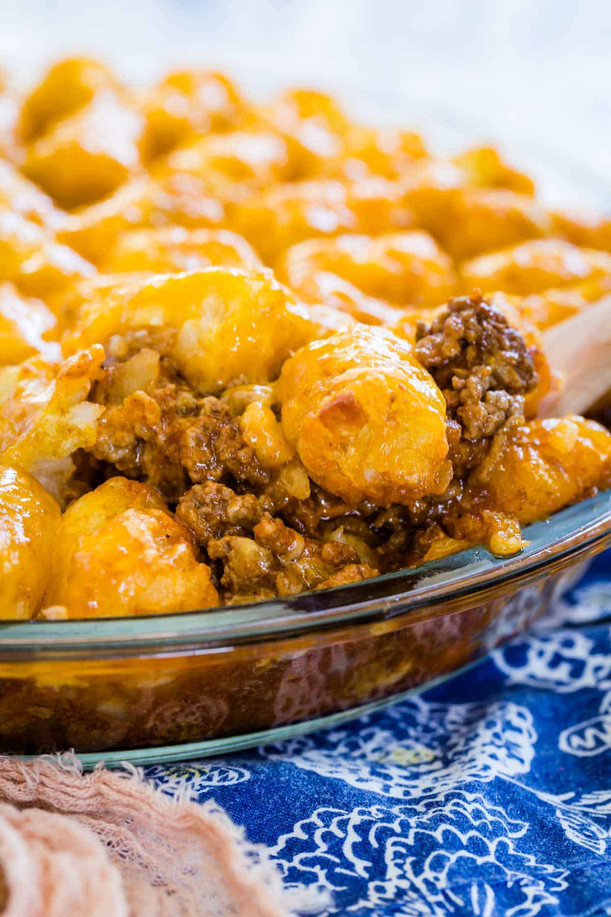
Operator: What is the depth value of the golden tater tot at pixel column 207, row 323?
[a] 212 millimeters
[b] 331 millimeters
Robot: [a] 212 millimeters
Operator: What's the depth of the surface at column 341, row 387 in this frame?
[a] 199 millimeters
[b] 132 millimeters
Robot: [a] 199 millimeters
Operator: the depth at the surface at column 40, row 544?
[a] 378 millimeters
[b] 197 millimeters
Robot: [b] 197 millimeters
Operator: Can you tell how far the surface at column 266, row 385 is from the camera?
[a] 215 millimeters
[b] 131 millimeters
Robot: [a] 215 millimeters
